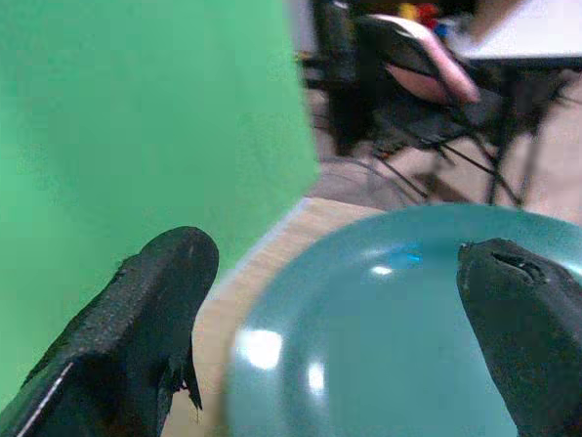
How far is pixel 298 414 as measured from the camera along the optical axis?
19.3cm

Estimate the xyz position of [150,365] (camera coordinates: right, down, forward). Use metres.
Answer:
(-0.024, 0.025, 0.069)

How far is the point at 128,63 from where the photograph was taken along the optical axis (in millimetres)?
214

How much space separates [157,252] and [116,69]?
0.17 metres

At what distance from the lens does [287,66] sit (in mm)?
313

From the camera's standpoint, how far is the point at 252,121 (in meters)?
0.29

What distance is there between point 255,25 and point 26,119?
160 millimetres

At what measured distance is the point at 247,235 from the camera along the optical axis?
1.036ft

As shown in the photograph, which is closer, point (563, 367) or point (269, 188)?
point (563, 367)

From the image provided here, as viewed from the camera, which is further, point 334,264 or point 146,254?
point 334,264

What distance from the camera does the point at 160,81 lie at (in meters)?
0.23

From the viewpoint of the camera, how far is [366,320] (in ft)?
0.76

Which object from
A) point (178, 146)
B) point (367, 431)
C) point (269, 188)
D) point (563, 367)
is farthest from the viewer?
point (269, 188)

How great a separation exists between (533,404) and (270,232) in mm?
276

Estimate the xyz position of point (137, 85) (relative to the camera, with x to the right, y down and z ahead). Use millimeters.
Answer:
(-84, -73, 220)

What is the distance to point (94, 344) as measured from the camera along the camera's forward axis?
0.195ft

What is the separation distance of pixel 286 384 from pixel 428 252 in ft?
0.39

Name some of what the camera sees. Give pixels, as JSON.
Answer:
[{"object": "plate", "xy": [414, 340]}]
